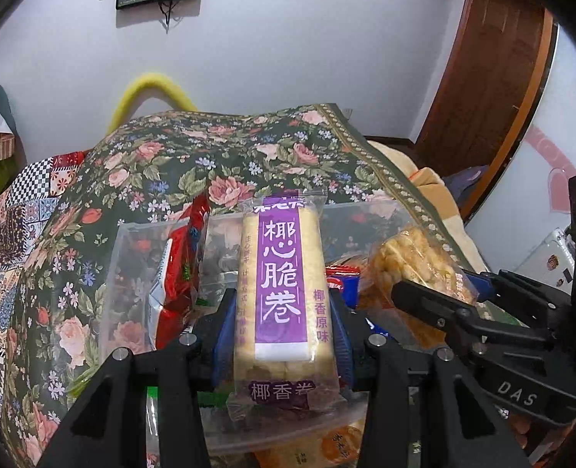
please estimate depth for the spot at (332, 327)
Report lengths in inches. 3.5
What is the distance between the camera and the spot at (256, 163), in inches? 13.3
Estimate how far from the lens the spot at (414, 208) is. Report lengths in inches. 12.1
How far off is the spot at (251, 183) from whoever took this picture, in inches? 12.0
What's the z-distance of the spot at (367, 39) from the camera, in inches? 41.1
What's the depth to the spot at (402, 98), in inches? 59.9
